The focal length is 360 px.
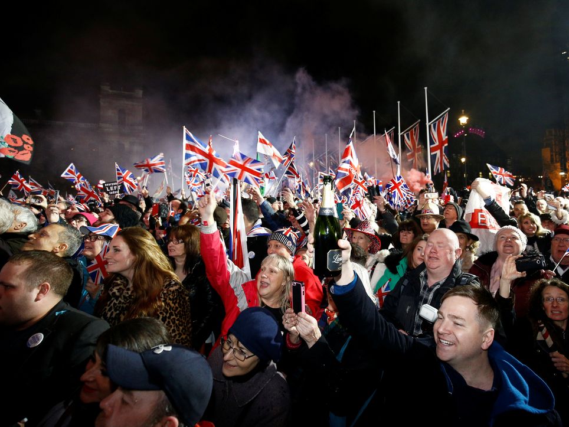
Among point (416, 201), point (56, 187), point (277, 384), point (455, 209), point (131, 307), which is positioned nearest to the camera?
point (277, 384)

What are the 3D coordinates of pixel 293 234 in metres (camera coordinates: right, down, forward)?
(0.13, 0.29, 4.92)

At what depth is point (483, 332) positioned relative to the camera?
2.30 meters

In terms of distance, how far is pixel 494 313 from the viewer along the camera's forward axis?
2.38m

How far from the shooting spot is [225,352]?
2538 mm

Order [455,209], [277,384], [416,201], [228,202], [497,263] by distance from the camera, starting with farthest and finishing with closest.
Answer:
1. [416,201]
2. [228,202]
3. [455,209]
4. [497,263]
5. [277,384]

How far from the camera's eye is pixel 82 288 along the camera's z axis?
4.42 meters

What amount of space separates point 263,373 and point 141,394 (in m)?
1.10

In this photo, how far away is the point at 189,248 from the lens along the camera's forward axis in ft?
14.2

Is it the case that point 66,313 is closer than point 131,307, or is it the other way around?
point 66,313

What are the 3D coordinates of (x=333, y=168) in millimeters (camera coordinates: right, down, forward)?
(5076, -4674, 37084)

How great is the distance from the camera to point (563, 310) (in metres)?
3.41

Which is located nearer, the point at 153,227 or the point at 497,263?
the point at 497,263

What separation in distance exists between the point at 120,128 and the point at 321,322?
196 ft

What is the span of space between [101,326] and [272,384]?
131cm

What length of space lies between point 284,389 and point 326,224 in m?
1.17

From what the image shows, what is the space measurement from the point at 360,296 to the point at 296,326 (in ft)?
2.07

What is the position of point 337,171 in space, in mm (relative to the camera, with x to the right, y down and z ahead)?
(1280, -1014, 8724)

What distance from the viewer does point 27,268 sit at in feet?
8.51

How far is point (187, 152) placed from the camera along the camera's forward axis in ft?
25.0

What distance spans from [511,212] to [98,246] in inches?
381

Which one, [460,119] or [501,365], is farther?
[460,119]

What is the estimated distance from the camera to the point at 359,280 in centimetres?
213
